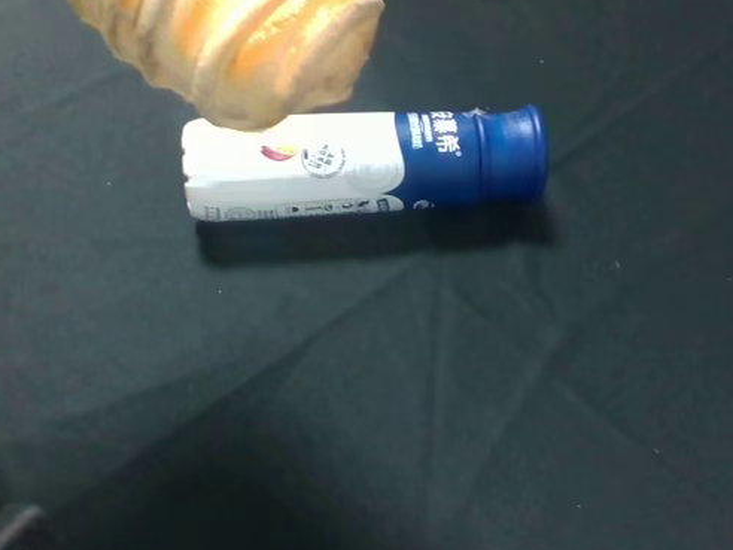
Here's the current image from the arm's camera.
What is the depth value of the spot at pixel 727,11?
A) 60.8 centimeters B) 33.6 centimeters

A

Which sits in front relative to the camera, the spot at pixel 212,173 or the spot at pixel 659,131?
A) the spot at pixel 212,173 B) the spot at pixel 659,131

A

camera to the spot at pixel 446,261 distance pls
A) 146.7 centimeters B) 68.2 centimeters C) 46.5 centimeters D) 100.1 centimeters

C

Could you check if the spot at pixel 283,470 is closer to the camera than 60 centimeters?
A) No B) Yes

B

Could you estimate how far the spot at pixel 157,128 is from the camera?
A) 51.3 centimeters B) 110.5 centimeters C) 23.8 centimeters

A

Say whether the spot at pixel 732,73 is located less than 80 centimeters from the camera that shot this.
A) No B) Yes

B

